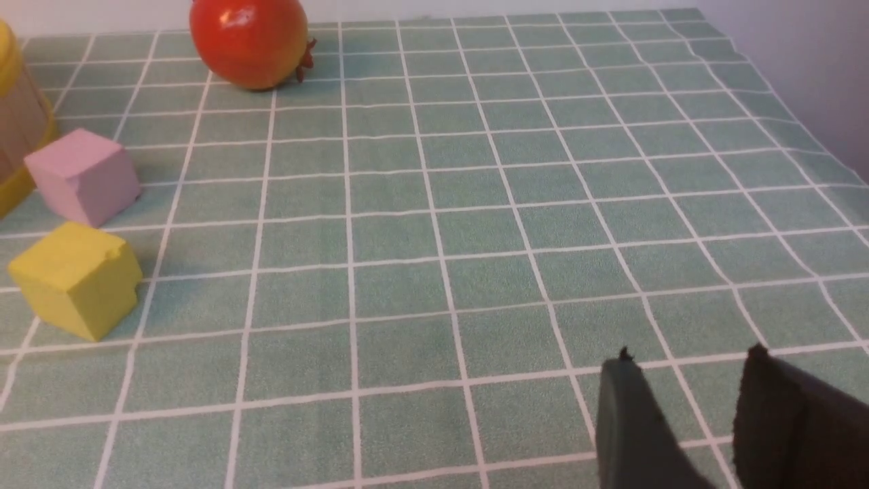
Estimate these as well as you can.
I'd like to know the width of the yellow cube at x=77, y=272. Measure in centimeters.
Maybe 5.3 cm.
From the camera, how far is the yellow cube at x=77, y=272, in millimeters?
266 mm from the camera.
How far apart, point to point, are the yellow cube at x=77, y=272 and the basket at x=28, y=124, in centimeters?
They're about 14.3 cm apart.
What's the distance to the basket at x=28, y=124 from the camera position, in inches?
Looks like 13.9 in.
